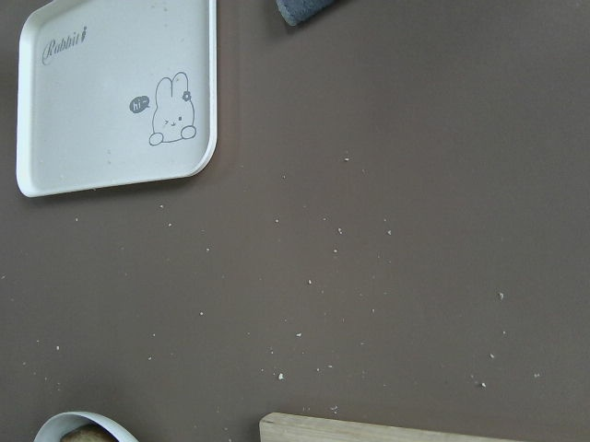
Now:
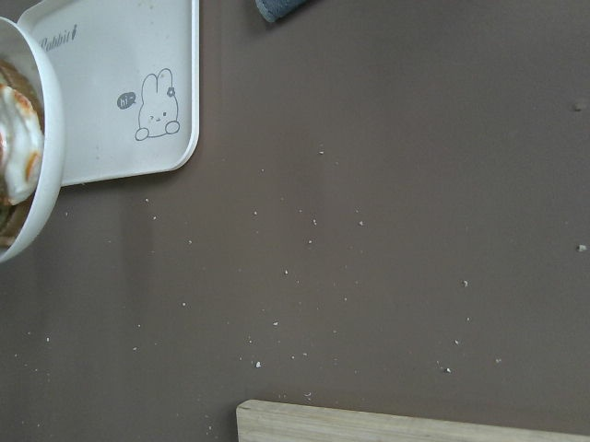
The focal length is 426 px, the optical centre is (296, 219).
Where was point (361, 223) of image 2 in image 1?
[390, 232]
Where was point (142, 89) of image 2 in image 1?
[156, 93]
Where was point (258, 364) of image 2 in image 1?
[281, 376]
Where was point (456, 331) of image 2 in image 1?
[492, 345]
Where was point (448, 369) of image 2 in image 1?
[483, 384]
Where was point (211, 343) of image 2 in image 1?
[231, 354]
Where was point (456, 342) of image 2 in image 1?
[492, 356]
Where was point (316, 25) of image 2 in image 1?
[341, 28]
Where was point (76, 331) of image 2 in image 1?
[87, 339]
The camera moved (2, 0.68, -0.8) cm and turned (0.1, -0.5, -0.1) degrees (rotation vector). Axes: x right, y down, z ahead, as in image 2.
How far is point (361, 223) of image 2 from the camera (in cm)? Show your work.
Match in image 1: (390, 232)
Lens distortion: small
Corrected for the turn = (390, 232) rotated by (-0.1, 0.5, 0.1) degrees = (394, 233)
Disparity in x = 394 − 361 = 33 px
Pixels from centre = 394 − 296 = 98 px
Depth = (focal length × move right − pixels from centre × move ahead) ÷ disparity = (426 × 2 − 98 × (-0.8)) ÷ 33 = (852 − (-78.4)) ÷ 33 = 930.4 ÷ 33 = 28.2 cm
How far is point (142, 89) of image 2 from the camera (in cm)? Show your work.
Match in image 1: (156, 93)
Lens distortion: small
Corrected for the turn = (156, 93) rotated by (-0.1, 0.5, 0.1) degrees = (160, 94)
Disparity in x = 160 − 142 = 18 px
Pixels from centre = 160 − 296 = -136 px
Depth = (focal length × move right − pixels from centre × move ahead) ÷ disparity = (426 × 2 − (-136) × (-0.8)) ÷ 18 = (852 − 108.8) ÷ 18 = 743.2 ÷ 18 = 41.3 cm
